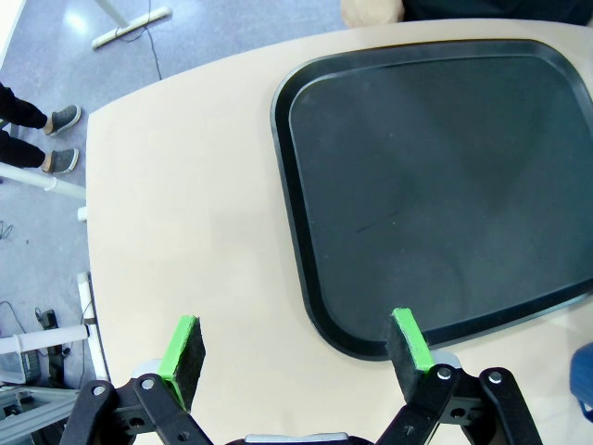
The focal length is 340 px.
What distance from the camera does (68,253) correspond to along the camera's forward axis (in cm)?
127.3

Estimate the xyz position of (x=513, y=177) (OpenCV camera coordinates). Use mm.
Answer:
(194, -45, 253)

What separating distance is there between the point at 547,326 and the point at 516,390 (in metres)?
0.232

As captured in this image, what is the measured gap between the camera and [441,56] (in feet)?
0.894

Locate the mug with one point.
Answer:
(584,376)

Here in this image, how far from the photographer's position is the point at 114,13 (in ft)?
4.142

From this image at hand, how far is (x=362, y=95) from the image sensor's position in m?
0.279

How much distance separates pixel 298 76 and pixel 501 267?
0.243 metres

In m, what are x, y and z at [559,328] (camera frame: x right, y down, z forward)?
(0.245, 0.093, 0.233)

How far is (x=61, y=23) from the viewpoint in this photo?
155.6 cm

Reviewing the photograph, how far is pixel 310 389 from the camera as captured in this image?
25.8 cm

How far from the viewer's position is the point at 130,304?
28.7 centimetres

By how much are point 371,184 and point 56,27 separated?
2.511 meters

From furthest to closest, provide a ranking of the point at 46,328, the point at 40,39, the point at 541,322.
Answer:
1. the point at 40,39
2. the point at 46,328
3. the point at 541,322

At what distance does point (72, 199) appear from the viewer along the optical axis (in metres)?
1.301

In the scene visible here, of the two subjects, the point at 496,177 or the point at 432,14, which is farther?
the point at 432,14

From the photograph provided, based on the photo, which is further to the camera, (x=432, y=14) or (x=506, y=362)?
(x=432, y=14)

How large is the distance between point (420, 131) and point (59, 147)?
5.751 feet
